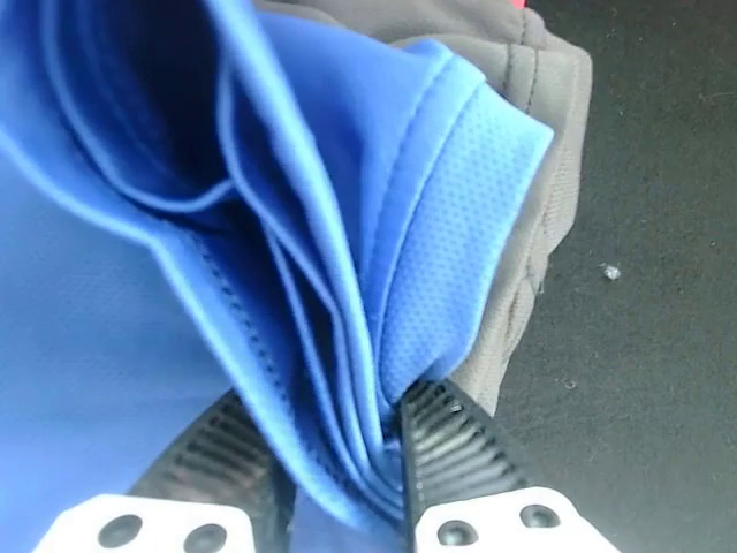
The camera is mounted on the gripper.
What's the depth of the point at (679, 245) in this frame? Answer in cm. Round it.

26

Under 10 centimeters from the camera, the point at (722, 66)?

nope

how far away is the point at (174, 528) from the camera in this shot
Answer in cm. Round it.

8

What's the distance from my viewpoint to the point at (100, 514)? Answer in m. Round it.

0.08

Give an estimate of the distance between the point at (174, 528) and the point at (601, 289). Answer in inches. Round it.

9

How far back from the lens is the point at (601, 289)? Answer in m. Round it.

0.25

